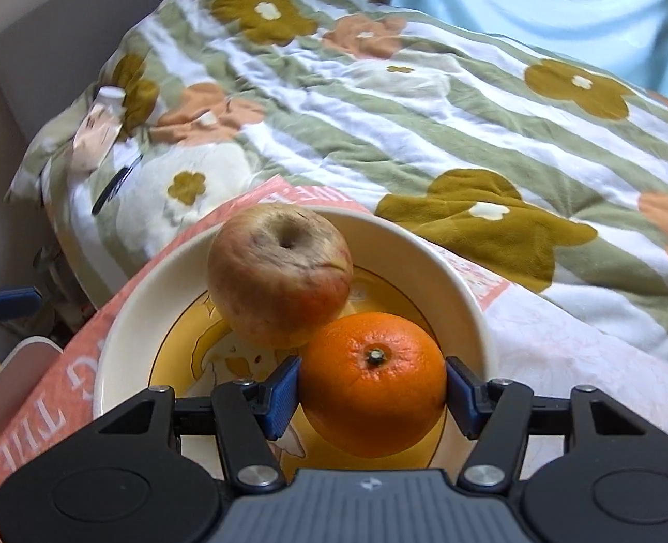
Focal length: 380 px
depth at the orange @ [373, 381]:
111 millimeters.
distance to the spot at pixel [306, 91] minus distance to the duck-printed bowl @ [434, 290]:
598 millimeters.
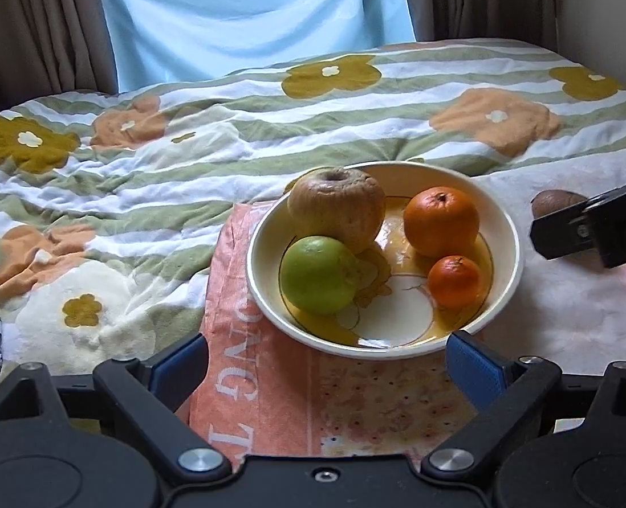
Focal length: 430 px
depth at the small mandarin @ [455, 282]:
261 millimeters.
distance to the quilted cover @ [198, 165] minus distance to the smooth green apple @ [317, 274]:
609 millimeters.
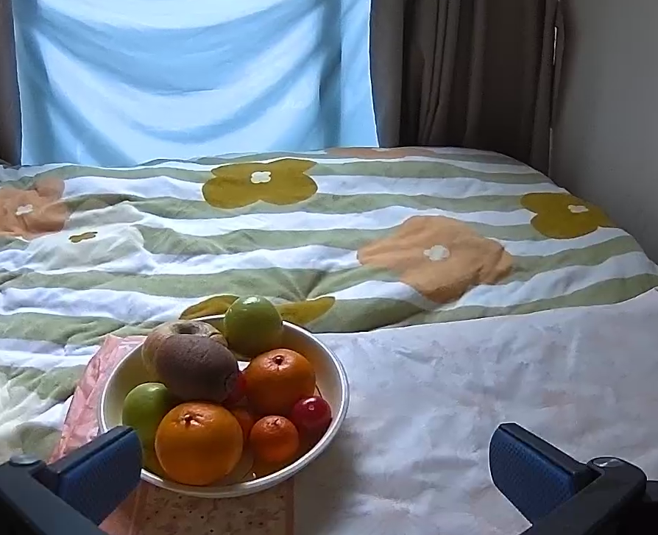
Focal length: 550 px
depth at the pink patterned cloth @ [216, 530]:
342 millimeters.
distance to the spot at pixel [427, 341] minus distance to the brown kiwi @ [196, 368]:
153 millimeters.
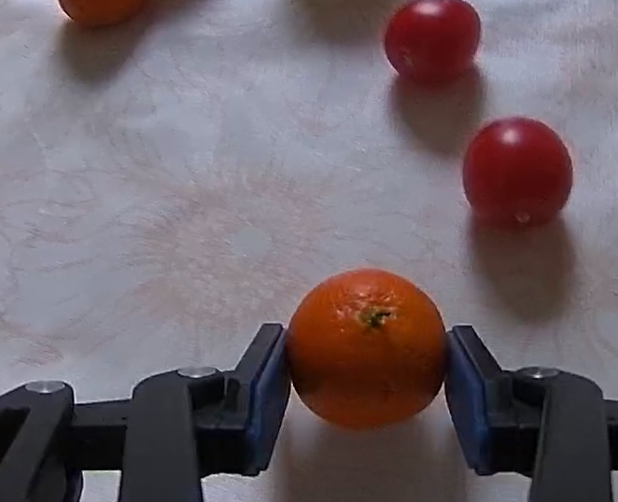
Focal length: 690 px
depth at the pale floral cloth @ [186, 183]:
213 millimeters.
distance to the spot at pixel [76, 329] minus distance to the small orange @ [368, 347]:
64 millimeters.
